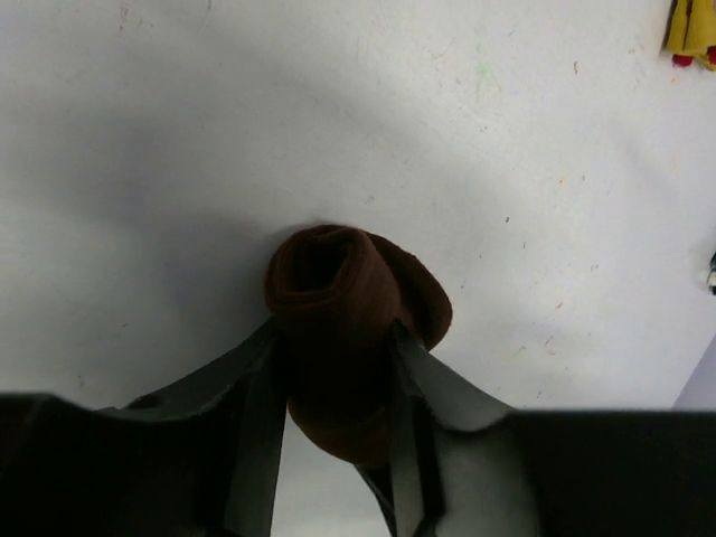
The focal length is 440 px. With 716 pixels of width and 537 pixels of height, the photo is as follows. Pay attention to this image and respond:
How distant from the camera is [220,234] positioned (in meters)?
0.133

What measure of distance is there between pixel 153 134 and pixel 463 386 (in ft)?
0.319

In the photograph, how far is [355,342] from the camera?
0.128m

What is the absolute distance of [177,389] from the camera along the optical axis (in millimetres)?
83

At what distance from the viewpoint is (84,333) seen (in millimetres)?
121

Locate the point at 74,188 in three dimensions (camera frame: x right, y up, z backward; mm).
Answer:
(-69, 20, -107)

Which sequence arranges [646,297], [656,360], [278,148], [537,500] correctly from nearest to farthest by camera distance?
[537,500], [278,148], [646,297], [656,360]

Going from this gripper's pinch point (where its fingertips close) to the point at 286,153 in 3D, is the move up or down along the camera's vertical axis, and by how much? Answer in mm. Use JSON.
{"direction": "up", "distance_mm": 54}

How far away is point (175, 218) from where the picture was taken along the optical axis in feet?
0.405

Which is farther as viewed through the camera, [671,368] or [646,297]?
[671,368]

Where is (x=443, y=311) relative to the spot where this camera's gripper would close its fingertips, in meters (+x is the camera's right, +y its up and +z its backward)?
(0.039, 0.002, -0.018)

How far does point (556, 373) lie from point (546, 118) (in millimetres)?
203

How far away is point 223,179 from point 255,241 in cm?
2.3

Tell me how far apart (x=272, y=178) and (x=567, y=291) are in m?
0.226

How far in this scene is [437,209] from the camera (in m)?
0.184

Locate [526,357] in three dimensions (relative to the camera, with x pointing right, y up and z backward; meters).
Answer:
(0.112, -0.057, -0.287)

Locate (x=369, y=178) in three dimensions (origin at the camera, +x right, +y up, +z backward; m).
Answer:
(0.005, 0.033, -0.158)

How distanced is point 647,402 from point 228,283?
57.5cm

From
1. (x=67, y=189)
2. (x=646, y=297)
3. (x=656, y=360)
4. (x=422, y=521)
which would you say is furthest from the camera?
(x=656, y=360)

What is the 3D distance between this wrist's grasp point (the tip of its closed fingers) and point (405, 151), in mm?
68

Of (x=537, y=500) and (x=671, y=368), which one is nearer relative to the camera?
(x=537, y=500)

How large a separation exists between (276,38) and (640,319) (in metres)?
0.408

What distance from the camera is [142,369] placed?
0.444ft

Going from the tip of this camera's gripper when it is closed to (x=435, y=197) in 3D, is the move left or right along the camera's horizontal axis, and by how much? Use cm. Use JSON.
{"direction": "right", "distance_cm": 3.9}

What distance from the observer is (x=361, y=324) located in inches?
5.00

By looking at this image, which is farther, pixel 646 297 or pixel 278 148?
pixel 646 297

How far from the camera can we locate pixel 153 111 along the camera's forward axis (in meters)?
0.110
